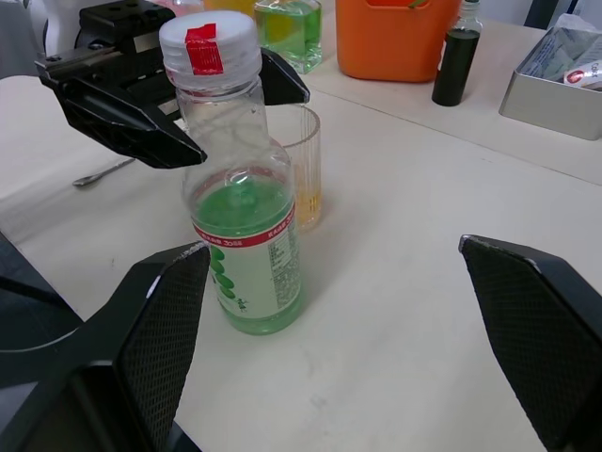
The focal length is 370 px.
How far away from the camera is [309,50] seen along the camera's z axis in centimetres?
55.0

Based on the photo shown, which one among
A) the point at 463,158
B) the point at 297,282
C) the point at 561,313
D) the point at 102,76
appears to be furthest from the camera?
the point at 463,158

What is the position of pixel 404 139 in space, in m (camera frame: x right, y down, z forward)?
(0.120, -0.097, 0.421)

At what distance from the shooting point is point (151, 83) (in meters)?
0.197

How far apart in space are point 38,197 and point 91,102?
11.13 inches

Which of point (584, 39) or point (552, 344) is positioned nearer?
point (552, 344)

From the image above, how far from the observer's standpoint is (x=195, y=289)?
0.290ft

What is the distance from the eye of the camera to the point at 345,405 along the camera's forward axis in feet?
0.736

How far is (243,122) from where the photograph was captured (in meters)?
0.162

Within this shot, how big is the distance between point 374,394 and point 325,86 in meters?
0.426

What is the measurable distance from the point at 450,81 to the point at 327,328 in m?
0.353

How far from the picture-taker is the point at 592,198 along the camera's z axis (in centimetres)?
33.9

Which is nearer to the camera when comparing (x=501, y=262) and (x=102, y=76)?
(x=501, y=262)

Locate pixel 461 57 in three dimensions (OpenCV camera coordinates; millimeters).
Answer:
(190, -196, 430)

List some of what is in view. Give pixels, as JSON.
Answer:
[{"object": "glass", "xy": [298, 164]}]

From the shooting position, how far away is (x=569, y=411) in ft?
0.210

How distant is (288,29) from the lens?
51.9 centimetres

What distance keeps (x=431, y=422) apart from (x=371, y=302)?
86 millimetres
